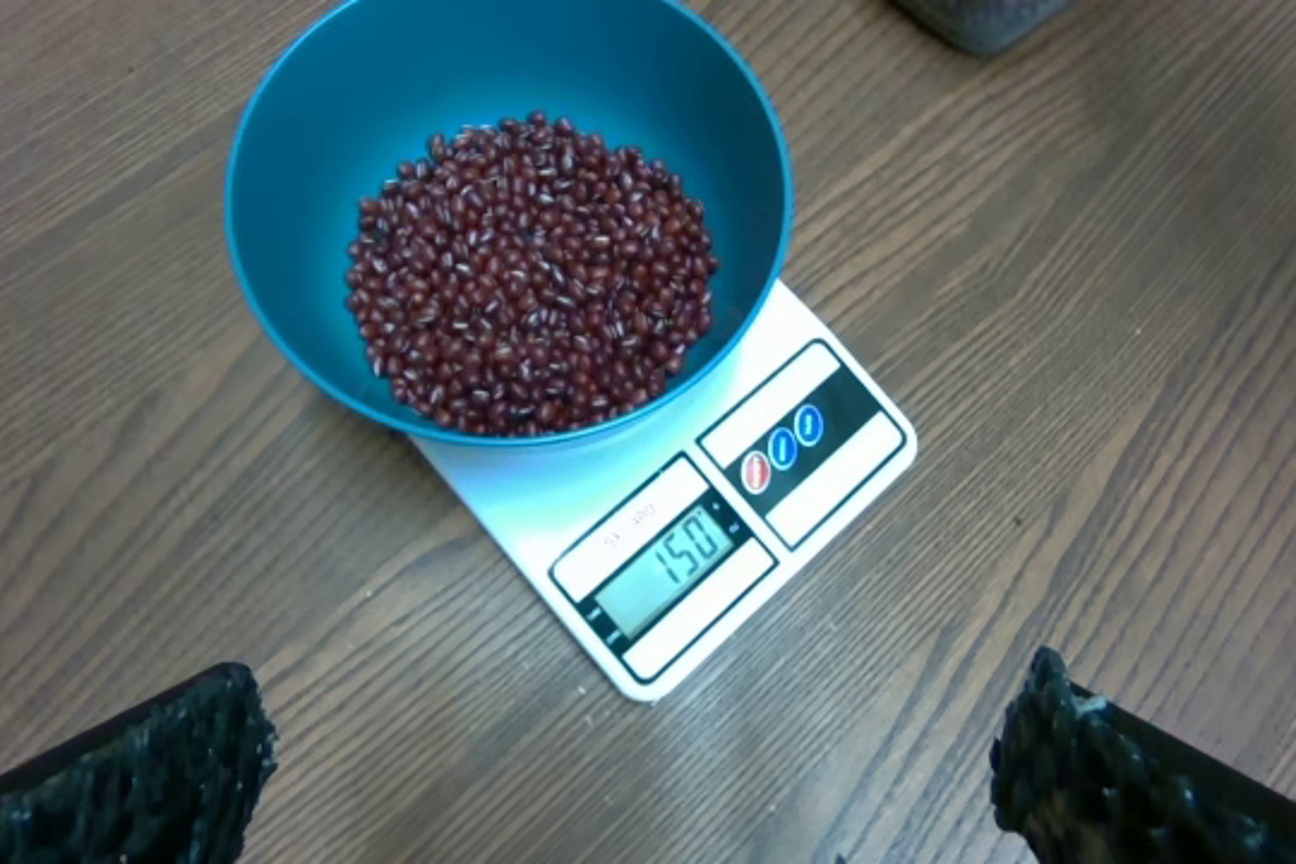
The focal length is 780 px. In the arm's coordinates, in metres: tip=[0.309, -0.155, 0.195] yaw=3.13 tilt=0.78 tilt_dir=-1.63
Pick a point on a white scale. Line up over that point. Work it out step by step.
White scale: at (658, 519)
Spot straight below the gripper: (617, 698)
Gap right in the picture ≈ 0.013 m
Gap up in the picture ≈ 0.063 m
Picture right, in the arm's axes = (cos(yaw), sin(yaw)) = (cos(3.13), sin(3.13)) = (-1.000, 0.012)
Picture up, in the arm's axes = (-sin(yaw), cos(yaw)) = (-0.012, -1.000)
Move = gap right × picture right + gap up × picture up = 0.013 × (-1.000, 0.012) + 0.063 × (-0.012, -1.000) = (-0.014, -0.063) m
Target = tip + move = (0.309, -0.155) + (-0.014, -0.063) = (0.295, -0.218) m
Length of the move = √((-0.014)² + (-0.063)²) = 0.065 m
Lined up before moving (within 0.02 m)? 0.065 ≥ 0.02, so no
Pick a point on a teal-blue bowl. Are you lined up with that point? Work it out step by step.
Teal-blue bowl: at (402, 70)
Spot straight below the gripper: (617, 698)
Gap right in the picture ≈ -0.082 m
Gap up in the picture ≈ 0.207 m
Picture right, in the arm's axes = (cos(yaw), sin(yaw)) = (cos(3.13), sin(3.13)) = (-1.000, 0.012)
Picture up, in the arm's axes = (-sin(yaw), cos(yaw)) = (-0.012, -1.000)
Move = gap right × picture right + gap up × picture up = -0.082 × (-1.000, 0.012) + 0.207 × (-0.012, -1.000) = (0.080, -0.208) m
Target = tip + move = (0.309, -0.155) + (0.080, -0.208) = (0.389, -0.363) m
Length of the move = √(0.080² + (-0.208)²) = 0.223 m
Lined up (within 0.02 m)? 0.223 ≥ 0.02, so no
